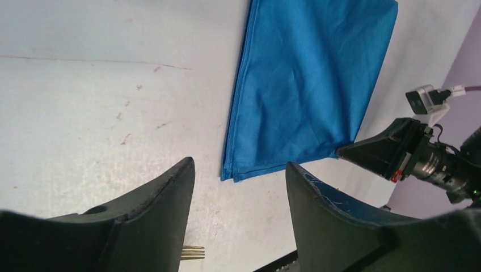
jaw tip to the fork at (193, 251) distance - 189mm
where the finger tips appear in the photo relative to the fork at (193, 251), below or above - above
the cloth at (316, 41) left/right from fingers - 87mm right
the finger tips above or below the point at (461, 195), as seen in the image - above
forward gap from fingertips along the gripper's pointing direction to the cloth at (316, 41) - 179mm
